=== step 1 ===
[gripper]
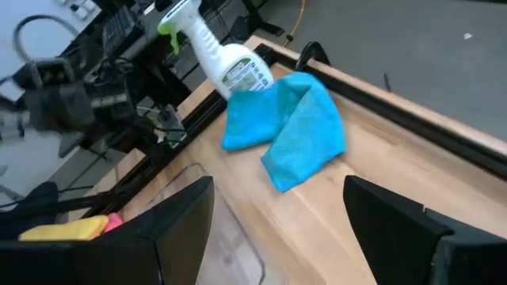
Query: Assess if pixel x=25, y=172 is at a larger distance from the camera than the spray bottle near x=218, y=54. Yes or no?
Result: Yes
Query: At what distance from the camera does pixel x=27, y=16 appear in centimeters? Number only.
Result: 210.2
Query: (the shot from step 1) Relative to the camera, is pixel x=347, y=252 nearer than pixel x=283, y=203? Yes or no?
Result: Yes
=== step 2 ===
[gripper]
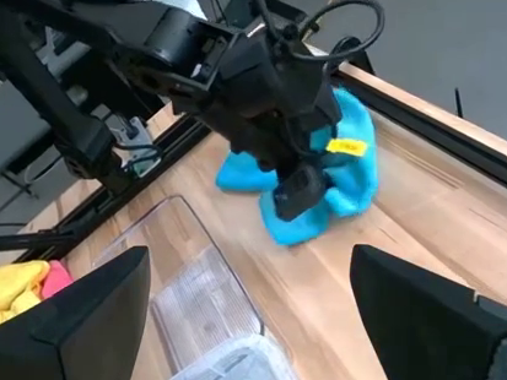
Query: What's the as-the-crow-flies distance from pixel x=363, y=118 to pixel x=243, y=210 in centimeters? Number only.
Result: 19.7
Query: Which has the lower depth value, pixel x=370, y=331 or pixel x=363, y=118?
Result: pixel x=370, y=331
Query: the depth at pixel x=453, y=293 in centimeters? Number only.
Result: 8.0
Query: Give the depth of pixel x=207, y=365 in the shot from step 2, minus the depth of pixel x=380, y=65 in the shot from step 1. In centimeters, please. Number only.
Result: -127.7
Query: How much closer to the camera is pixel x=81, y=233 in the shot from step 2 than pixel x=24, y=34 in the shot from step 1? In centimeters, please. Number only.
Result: 140.9
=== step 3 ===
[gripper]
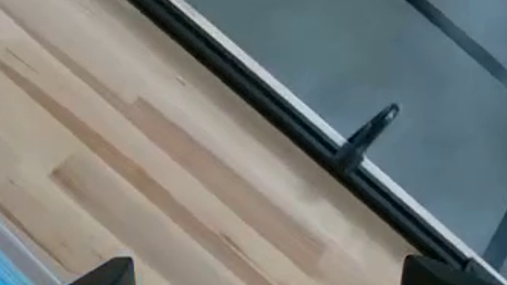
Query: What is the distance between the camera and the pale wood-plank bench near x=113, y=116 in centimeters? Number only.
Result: 45.2
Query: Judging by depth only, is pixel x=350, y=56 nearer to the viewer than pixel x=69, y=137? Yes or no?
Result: No
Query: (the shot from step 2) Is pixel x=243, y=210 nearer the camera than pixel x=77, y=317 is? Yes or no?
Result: No
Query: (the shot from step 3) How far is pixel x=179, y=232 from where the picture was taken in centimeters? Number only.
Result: 42.7
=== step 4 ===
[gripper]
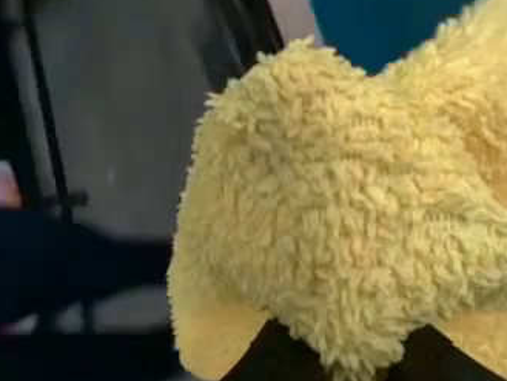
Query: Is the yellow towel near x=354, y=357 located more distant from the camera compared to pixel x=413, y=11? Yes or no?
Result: No
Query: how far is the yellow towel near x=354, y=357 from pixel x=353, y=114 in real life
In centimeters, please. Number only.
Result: 3.9
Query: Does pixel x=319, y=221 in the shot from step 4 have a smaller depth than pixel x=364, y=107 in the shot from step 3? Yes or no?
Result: Yes
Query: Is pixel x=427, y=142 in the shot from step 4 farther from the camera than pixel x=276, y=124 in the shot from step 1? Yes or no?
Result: No
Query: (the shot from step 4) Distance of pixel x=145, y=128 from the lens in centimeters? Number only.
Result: 178.5
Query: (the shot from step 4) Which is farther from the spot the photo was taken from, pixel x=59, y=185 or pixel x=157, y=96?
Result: pixel x=59, y=185
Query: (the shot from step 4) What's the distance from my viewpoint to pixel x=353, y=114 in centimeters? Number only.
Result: 8.3
